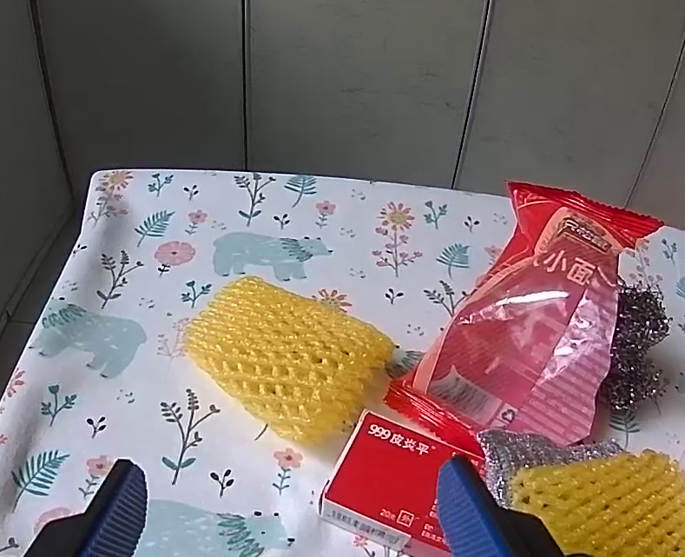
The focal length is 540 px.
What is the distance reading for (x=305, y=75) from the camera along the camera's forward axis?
0.877m

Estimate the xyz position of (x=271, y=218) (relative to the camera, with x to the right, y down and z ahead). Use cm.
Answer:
(-4.2, -3.6, 31.8)

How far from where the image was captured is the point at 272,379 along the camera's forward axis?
20.6cm

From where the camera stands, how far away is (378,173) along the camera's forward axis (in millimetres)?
1012

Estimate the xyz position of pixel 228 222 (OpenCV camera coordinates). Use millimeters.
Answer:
(-67, -34, 312)

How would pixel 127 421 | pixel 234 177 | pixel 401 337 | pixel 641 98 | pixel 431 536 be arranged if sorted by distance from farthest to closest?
1. pixel 641 98
2. pixel 234 177
3. pixel 401 337
4. pixel 127 421
5. pixel 431 536

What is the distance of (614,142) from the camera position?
94.2cm

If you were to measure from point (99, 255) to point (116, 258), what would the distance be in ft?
0.034

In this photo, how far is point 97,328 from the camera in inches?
9.52

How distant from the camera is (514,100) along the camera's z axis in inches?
35.44

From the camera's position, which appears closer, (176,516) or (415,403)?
(176,516)

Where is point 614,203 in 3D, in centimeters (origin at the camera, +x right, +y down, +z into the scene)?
(58.4, -17.0, 103.7)

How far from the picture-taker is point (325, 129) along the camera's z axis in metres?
0.949

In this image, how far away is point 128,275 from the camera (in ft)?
0.902

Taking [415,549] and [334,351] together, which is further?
[334,351]

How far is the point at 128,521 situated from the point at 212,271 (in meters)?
0.199

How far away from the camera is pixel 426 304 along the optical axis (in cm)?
27.9

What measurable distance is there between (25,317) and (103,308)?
2.369 feet

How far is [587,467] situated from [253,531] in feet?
0.402

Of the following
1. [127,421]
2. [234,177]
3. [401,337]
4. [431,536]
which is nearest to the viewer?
[431,536]

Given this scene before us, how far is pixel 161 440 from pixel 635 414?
22.9cm

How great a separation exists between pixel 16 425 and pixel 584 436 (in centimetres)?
24.8

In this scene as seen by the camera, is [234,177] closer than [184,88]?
Yes
